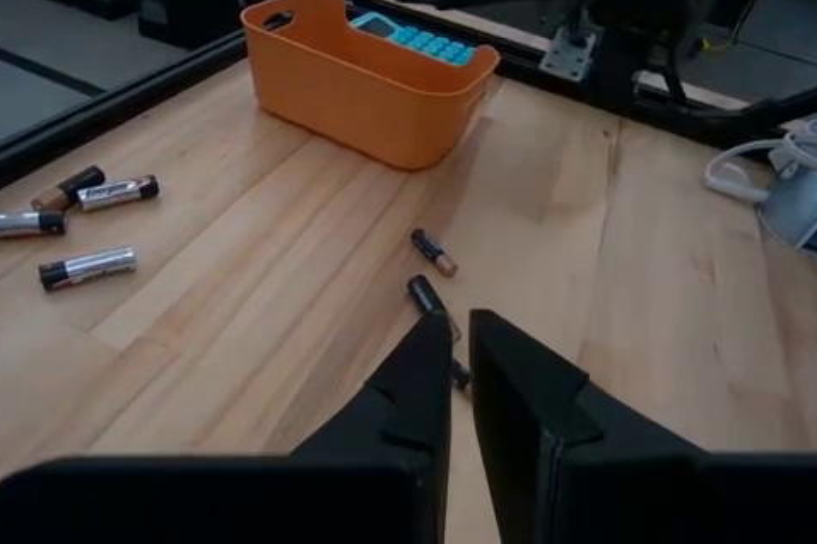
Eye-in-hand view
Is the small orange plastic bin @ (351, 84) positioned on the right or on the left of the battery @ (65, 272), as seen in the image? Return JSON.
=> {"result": "right"}
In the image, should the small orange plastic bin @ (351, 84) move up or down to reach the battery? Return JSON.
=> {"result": "down"}
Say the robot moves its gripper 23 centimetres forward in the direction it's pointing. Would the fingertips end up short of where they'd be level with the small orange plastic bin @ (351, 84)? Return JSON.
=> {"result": true}
